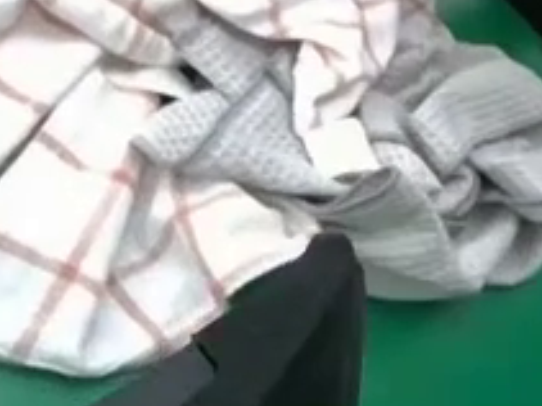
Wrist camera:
Depth estimate for point (399, 371), please. Round it.
Answer: Roughly 0.49 meters from the viewpoint.
Depth estimate for point (384, 253), please. Round it.
Answer: Roughly 0.45 meters from the viewpoint.
Depth estimate for point (137, 158), please. Round it.
Answer: Roughly 0.44 meters from the viewpoint.
Depth estimate for point (170, 104), please. Round it.
Answer: Roughly 0.45 meters from the viewpoint.
Depth estimate for point (217, 60), please. Round it.
Answer: Roughly 0.47 meters from the viewpoint.
Depth estimate for point (21, 86), please. Round it.
Answer: Roughly 0.42 meters from the viewpoint.
What depth would a depth sensor at the camera report for point (6, 19)? Round it.
Answer: About 0.42 meters.
